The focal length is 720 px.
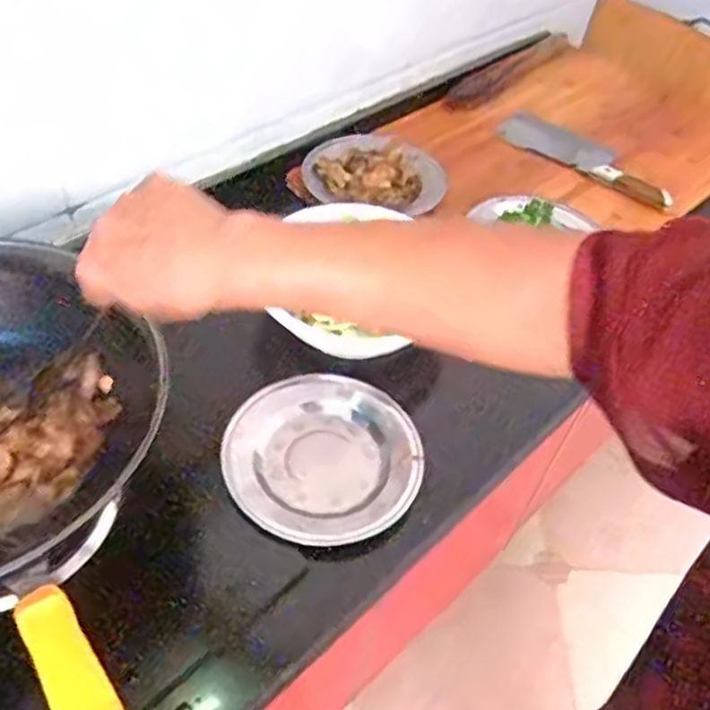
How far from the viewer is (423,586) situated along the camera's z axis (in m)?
1.564

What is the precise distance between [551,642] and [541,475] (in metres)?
0.355

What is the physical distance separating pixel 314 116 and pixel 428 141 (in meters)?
0.336

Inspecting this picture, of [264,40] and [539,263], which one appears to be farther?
[264,40]

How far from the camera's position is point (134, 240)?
40.6cm

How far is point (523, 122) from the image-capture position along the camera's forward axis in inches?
50.76

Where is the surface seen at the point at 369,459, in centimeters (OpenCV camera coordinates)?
(1.6, 11.3, 77.8)

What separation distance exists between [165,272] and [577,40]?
1.549 meters

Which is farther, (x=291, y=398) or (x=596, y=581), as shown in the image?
(x=596, y=581)

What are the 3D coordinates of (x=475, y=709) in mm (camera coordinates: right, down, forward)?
(252, 742, 1500)

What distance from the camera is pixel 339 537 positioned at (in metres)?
0.692

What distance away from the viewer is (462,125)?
4.152 ft

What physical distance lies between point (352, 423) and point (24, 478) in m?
0.337

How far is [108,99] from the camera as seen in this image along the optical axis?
198.6 cm

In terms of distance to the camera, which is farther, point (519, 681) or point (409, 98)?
point (519, 681)

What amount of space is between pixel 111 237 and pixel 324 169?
74.1 cm

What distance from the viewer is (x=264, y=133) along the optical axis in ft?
5.372

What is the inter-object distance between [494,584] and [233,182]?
1.026 meters

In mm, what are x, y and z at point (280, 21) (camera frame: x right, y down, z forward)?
(-198, -882, 1897)

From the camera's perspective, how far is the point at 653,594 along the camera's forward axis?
1.529 metres

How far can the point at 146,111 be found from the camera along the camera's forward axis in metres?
2.058

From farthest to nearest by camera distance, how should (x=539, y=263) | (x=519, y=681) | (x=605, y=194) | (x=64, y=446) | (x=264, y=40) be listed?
(x=264, y=40)
(x=519, y=681)
(x=605, y=194)
(x=64, y=446)
(x=539, y=263)

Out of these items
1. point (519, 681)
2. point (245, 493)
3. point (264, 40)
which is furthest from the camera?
point (264, 40)
